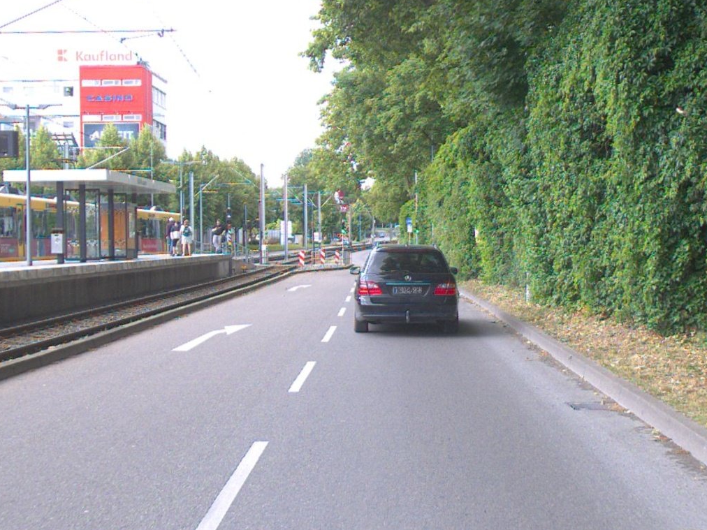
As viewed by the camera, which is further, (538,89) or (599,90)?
(538,89)

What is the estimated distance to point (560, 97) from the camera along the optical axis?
17114mm

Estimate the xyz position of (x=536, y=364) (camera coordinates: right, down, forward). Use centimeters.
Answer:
(235, 122, 1443)

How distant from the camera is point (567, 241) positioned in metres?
19.7

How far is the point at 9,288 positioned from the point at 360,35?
15.0 metres

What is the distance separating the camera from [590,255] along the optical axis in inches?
699

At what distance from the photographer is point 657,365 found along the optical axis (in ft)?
40.2

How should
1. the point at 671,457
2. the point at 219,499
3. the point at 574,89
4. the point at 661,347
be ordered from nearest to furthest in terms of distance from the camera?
the point at 219,499, the point at 671,457, the point at 661,347, the point at 574,89

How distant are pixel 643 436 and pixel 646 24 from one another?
7152 millimetres

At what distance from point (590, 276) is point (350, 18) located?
671 inches

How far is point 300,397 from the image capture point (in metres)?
11.4

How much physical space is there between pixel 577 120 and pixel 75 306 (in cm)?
1691

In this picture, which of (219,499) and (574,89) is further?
(574,89)

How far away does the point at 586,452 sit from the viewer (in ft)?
27.5

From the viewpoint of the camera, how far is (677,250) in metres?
14.7

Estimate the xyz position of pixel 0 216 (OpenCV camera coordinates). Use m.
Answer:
(-13.51, -1.81, 44.11)

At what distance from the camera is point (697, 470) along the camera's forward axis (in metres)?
7.73

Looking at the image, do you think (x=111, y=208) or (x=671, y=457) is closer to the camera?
(x=671, y=457)

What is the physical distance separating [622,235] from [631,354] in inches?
114

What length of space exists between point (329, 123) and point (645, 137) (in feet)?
183

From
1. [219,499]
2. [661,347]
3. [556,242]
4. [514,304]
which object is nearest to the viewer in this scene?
[219,499]

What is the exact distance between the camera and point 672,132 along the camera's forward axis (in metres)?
14.3

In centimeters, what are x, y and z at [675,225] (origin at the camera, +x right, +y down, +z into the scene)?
(419, -49, 1446)
